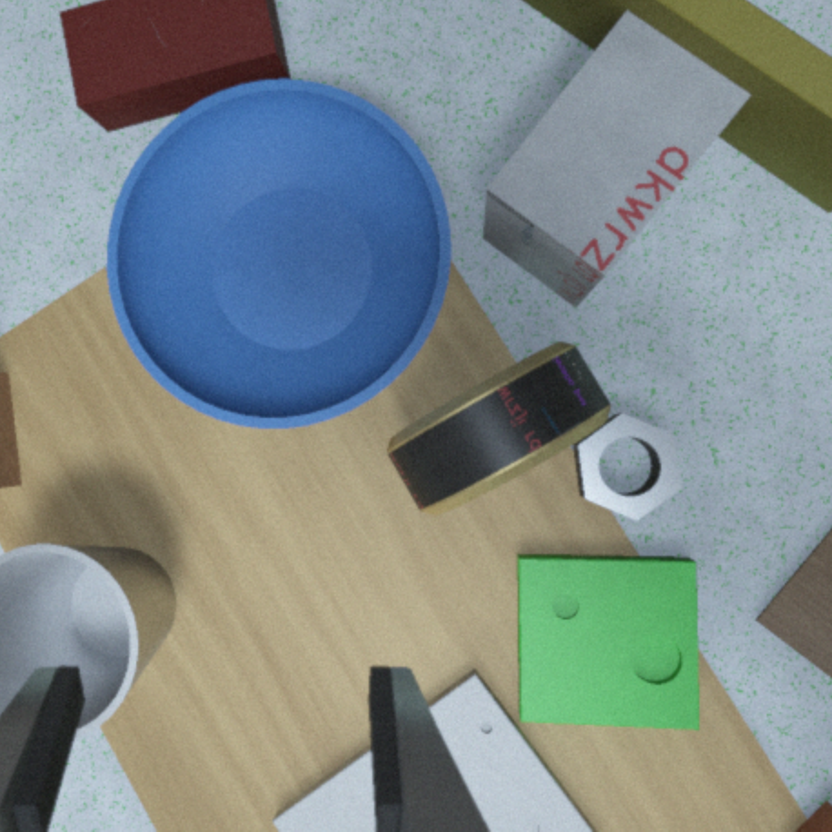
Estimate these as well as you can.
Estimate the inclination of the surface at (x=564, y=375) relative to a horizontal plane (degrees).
45 deg
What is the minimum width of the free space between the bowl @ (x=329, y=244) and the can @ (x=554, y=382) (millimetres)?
18 millimeters
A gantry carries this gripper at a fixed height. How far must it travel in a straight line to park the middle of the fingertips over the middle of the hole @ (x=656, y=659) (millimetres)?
123 millimeters
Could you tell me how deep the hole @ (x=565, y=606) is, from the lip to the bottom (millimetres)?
4 millimeters
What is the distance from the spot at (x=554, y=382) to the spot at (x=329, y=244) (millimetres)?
134 millimeters
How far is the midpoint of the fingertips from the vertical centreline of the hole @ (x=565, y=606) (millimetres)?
81 millimeters
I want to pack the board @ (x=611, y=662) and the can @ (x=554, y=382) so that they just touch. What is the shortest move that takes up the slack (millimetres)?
35 millimeters
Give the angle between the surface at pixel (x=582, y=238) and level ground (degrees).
0 deg
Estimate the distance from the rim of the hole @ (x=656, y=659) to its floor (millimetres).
6 millimeters
